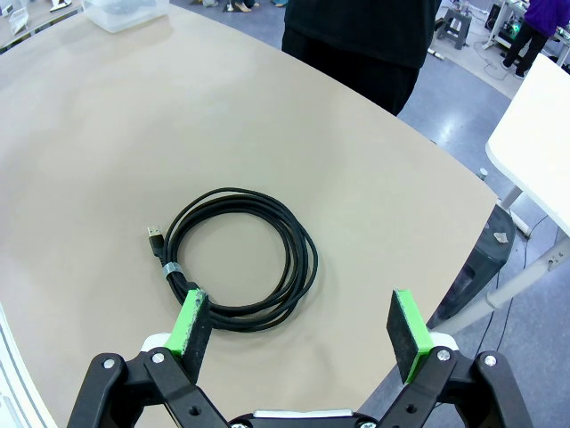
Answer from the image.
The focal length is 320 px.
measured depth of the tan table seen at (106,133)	40.9 cm.
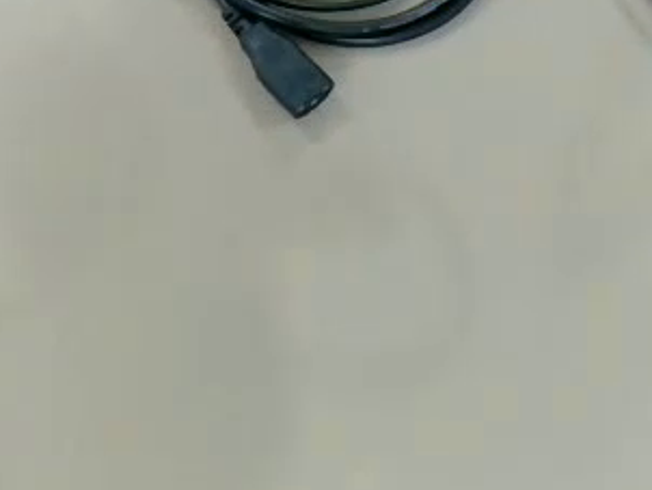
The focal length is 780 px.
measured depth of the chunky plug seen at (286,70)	33.6 cm.
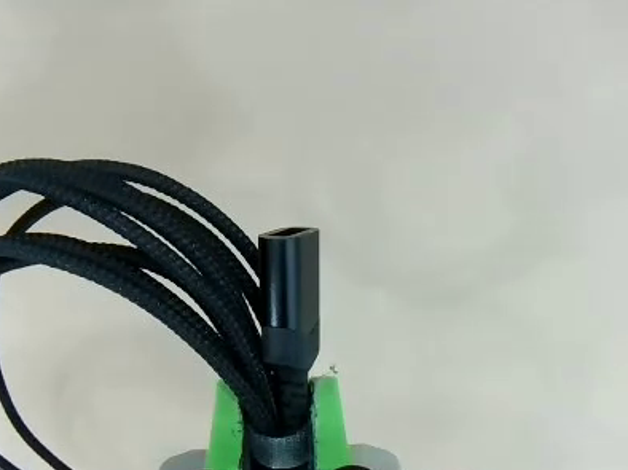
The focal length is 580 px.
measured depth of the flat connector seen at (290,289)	12.5 cm.
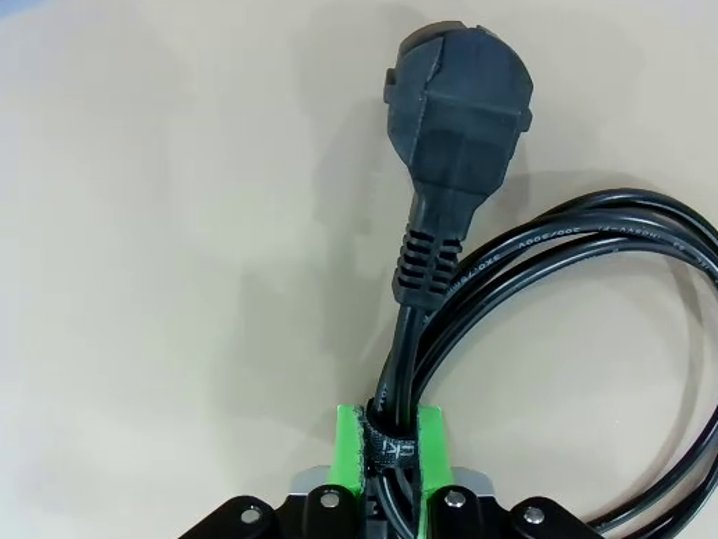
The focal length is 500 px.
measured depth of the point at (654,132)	13.3 cm.
